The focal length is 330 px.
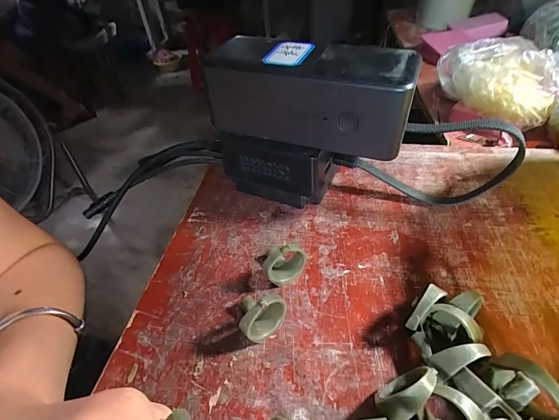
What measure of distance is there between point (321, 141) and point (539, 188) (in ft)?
0.58

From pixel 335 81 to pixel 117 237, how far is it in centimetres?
132.2

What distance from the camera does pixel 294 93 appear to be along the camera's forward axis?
0.19m

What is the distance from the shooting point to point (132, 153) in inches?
70.39

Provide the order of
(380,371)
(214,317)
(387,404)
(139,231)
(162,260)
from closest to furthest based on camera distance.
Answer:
(387,404) < (380,371) < (214,317) < (162,260) < (139,231)

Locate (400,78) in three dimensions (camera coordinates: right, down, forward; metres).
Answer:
(0.063, -0.069, 0.171)

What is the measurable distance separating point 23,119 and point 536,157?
4.936 feet

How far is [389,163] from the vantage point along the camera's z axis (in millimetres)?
280

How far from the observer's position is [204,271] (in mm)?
211

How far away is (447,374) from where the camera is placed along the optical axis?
140 mm

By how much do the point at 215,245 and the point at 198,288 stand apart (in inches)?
1.38

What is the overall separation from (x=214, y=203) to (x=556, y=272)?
0.752ft

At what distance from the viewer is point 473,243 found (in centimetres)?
21.4

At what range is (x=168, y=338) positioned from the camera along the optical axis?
180 millimetres

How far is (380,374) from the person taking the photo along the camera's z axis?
0.16 m

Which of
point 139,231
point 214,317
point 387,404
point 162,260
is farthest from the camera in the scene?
point 139,231

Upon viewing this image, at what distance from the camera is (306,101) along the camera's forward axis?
18.8 centimetres

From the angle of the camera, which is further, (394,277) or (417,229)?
(417,229)

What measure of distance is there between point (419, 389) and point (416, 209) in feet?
0.45

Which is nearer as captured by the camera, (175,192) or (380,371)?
(380,371)

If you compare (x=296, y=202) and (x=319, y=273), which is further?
(x=296, y=202)

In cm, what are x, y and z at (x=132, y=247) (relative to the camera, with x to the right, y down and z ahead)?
(-56.1, 14.4, 124.9)

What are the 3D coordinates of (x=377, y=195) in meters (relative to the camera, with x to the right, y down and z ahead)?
(0.076, -0.012, 0.252)
